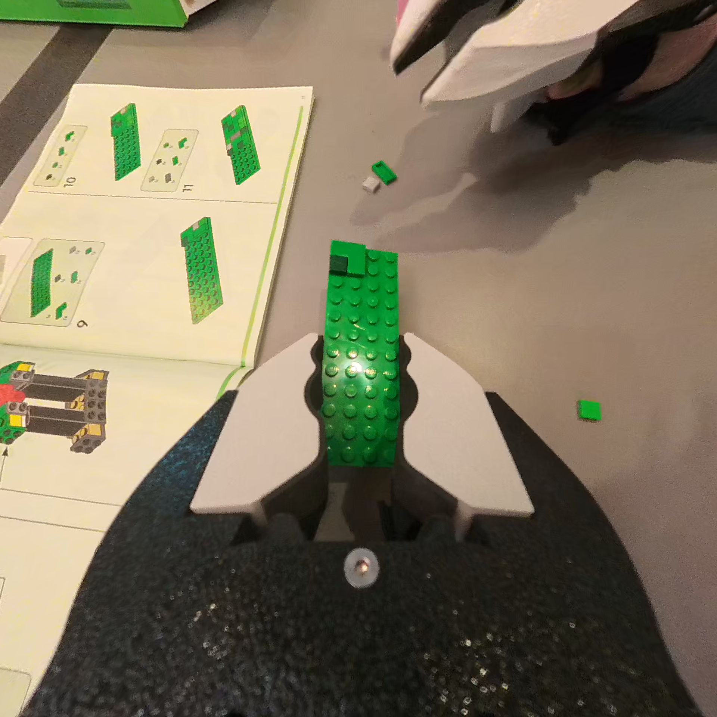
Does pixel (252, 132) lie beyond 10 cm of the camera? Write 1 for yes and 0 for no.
1
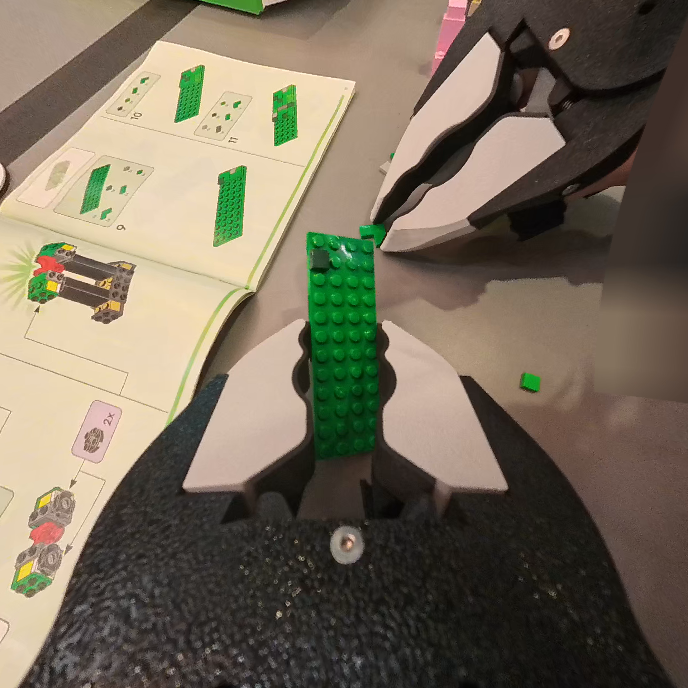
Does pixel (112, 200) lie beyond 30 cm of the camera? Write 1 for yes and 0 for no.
0
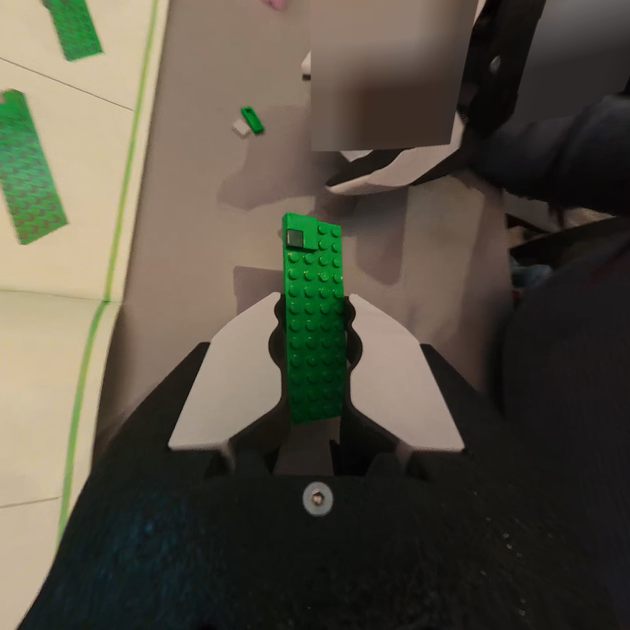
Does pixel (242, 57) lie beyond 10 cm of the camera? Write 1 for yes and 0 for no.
1
